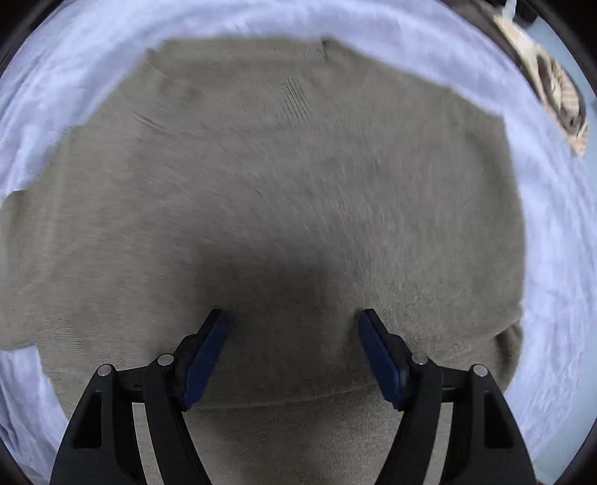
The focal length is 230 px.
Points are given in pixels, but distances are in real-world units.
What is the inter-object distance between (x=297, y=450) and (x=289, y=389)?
5.4 cm

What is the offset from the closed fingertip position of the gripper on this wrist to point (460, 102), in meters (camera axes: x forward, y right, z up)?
(0.005, 0.155, 0.179)

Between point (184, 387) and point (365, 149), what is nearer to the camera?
point (184, 387)

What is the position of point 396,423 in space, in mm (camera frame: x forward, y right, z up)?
(117, 74, -119)

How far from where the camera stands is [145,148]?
109 millimetres

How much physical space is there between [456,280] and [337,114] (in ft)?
0.433

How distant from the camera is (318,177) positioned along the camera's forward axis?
0.118 metres

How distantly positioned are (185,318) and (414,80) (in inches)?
9.54

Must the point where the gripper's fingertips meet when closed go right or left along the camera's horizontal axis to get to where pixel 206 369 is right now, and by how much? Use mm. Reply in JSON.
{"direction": "left", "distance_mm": 36}

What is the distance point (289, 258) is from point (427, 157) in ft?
0.374

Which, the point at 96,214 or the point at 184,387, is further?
the point at 96,214

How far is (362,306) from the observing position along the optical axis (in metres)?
0.119

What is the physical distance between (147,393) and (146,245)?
0.270 feet

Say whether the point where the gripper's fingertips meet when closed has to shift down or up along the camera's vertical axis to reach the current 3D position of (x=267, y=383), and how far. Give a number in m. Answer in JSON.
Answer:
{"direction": "down", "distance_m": 0.035}

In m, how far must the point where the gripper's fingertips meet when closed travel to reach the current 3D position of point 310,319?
0.016

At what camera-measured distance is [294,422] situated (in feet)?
0.372

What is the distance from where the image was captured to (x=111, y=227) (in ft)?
0.352

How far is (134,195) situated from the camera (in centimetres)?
10.9

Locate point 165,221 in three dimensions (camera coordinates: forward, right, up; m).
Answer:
(0.110, -0.069, 0.018)

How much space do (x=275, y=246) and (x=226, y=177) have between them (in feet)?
0.149

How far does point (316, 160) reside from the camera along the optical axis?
0.119 m

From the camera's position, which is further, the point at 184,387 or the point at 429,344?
the point at 429,344

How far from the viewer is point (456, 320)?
0.124 metres

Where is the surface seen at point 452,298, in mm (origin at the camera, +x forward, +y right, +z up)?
(124, 107, -29)

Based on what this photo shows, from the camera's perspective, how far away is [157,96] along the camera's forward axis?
10.3cm
